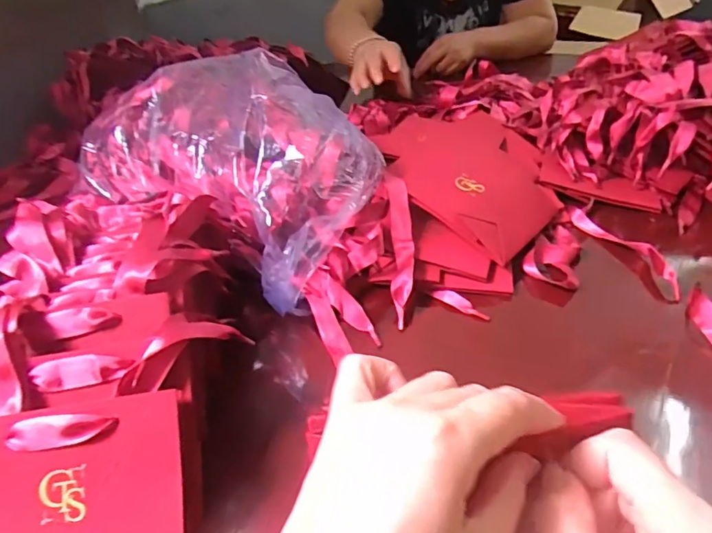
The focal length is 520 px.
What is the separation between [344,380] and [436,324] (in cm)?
26.5

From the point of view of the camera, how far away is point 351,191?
47.4 centimetres

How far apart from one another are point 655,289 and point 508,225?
154 mm

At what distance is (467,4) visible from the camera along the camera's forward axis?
1.149 meters

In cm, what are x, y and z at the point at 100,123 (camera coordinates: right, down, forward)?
(-30.4, -17.0, 61.7)

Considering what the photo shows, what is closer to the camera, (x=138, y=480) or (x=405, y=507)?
(x=405, y=507)

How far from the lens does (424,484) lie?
0.159 meters

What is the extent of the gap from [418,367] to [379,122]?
0.534 meters

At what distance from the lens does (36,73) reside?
1090mm

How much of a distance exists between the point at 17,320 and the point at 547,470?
1.144 feet

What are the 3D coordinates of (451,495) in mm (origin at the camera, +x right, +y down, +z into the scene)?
(29, 71, 161)

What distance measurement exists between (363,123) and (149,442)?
642 millimetres

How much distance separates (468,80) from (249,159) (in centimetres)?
50.9

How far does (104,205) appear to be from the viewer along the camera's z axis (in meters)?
0.573

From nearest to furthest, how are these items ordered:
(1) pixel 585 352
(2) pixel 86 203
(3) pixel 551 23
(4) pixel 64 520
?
1. (4) pixel 64 520
2. (1) pixel 585 352
3. (2) pixel 86 203
4. (3) pixel 551 23

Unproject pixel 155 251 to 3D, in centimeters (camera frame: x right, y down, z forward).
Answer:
(-16.2, -1.2, 42.0)

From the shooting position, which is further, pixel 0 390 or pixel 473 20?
pixel 473 20

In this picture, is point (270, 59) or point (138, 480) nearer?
point (138, 480)

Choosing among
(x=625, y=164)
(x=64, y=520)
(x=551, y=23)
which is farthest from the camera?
(x=551, y=23)

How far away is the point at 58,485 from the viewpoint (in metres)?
0.310

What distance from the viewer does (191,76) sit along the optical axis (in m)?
0.600

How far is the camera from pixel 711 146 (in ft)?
1.929

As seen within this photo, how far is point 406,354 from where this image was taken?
0.442 m
